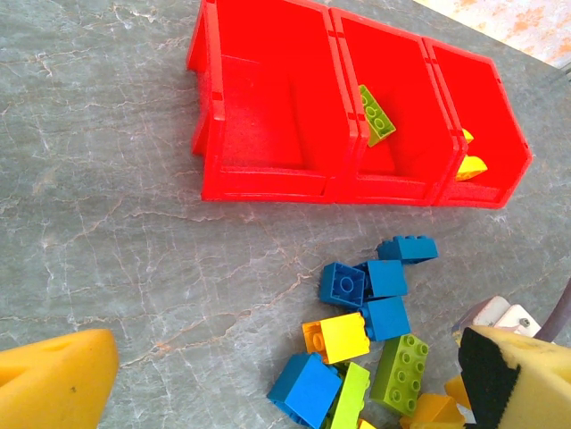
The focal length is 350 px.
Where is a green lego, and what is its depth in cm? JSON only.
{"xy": [395, 389], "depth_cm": 28.4}
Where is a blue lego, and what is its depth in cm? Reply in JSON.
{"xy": [306, 388], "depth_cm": 24.4}
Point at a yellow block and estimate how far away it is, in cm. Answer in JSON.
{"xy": [340, 339], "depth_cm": 26.9}
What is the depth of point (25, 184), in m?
0.243
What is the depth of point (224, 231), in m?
0.293
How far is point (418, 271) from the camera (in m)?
0.368
